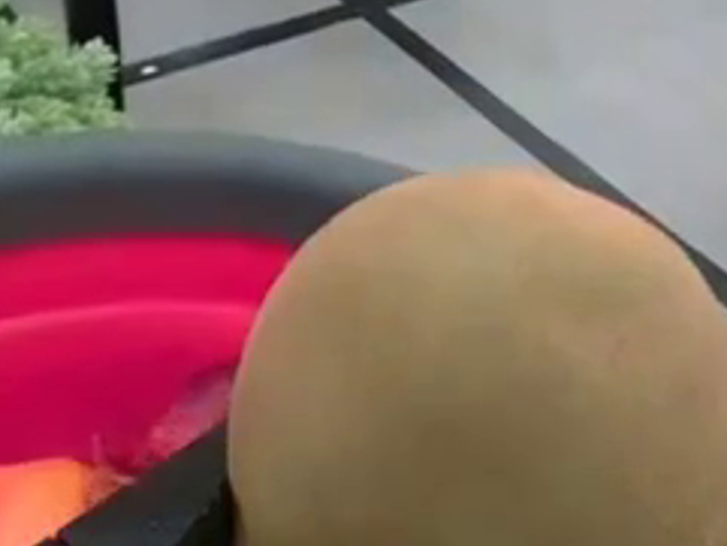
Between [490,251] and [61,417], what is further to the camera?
[61,417]

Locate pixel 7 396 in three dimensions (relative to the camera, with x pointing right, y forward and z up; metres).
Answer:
(-0.060, 0.163, -0.021)

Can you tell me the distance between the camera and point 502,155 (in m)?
1.919

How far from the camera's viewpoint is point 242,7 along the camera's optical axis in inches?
88.40

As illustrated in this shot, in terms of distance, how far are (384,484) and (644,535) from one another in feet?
0.069

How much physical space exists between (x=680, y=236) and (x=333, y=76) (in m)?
0.788

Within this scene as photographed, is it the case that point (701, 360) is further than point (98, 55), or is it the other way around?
point (98, 55)

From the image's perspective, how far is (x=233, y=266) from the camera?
172 millimetres

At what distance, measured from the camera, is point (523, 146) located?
1951 mm

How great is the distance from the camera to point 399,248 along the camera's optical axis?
84 millimetres

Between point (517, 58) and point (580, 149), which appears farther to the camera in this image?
point (517, 58)

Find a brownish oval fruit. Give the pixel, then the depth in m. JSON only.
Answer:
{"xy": [484, 402], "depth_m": 0.078}

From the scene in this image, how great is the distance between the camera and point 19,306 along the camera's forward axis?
0.164 m

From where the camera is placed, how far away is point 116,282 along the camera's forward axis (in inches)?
6.65

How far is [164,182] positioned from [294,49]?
2028mm

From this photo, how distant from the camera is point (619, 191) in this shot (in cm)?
186.8

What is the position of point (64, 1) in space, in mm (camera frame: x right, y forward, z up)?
(-182, 592, 165)

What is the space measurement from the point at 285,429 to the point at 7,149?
9.9 cm
